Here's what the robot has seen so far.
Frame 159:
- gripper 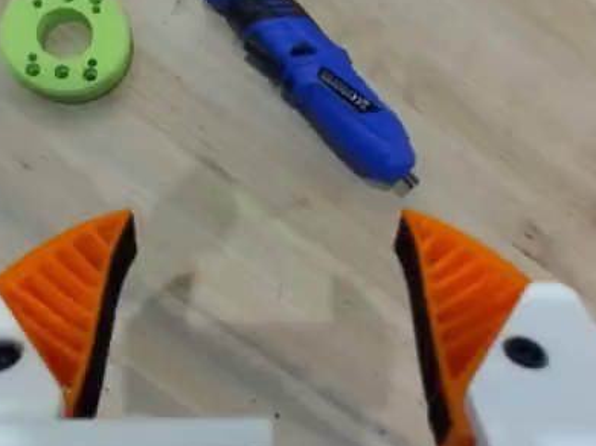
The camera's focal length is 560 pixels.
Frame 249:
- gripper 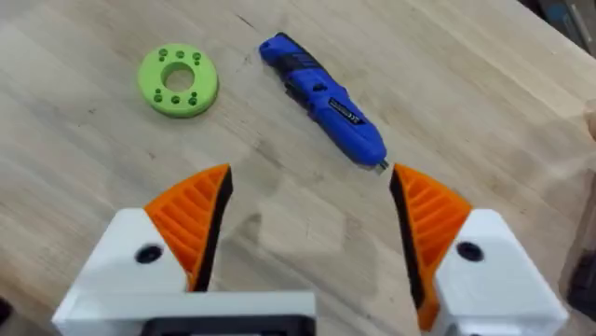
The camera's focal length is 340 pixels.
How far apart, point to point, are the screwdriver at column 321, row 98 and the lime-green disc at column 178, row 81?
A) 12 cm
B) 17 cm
B
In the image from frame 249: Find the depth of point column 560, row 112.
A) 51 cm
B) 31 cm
A
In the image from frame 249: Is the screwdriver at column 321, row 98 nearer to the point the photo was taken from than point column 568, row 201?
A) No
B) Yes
B
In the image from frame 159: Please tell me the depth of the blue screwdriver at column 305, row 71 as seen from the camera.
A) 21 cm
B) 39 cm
B
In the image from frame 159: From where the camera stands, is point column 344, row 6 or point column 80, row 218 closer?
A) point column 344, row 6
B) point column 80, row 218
B
